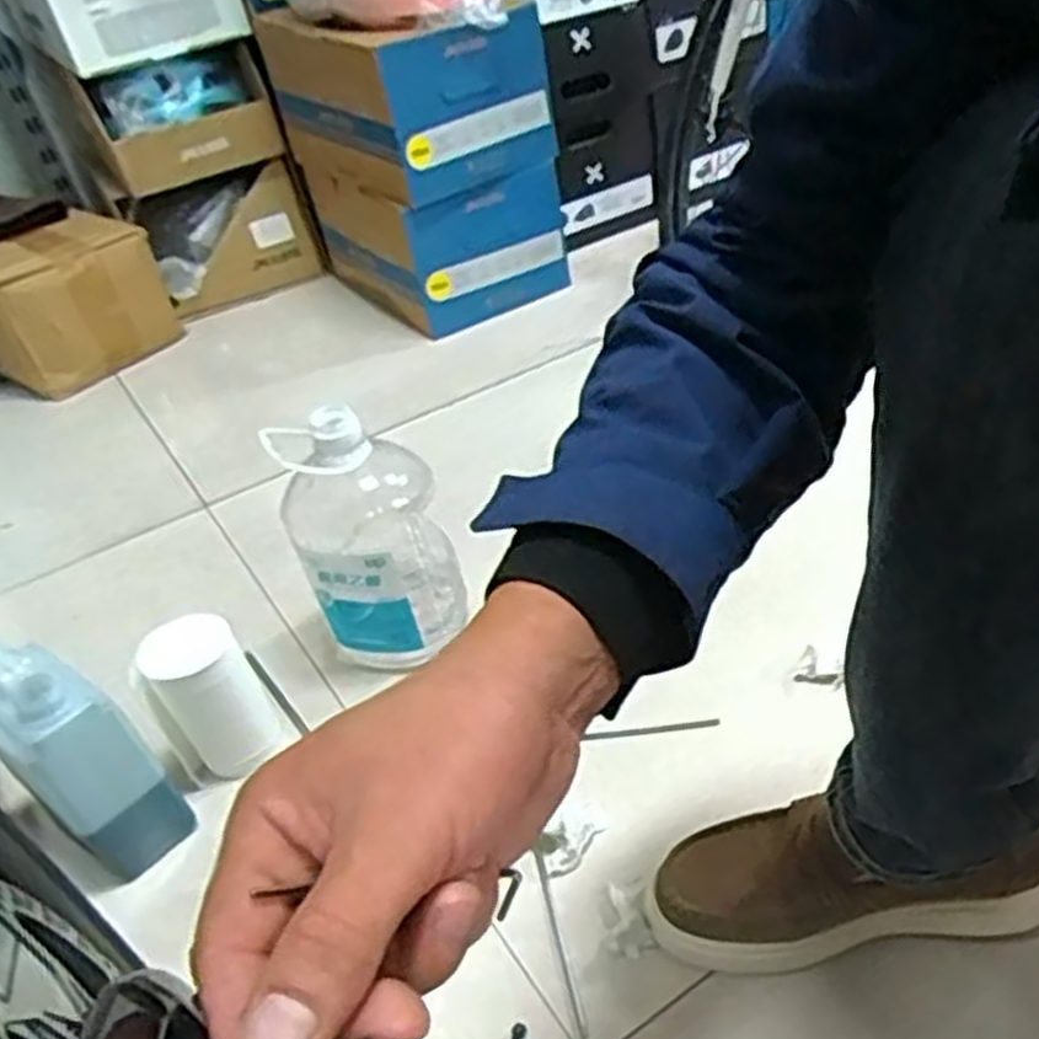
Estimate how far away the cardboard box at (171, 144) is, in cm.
140.8
